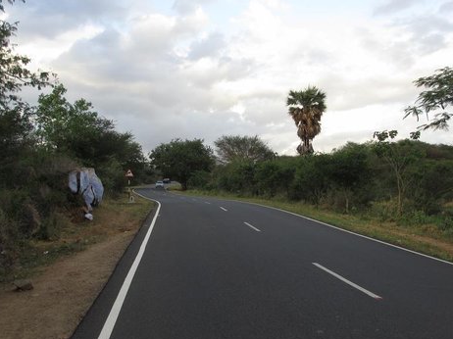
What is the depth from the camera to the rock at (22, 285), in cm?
901.6
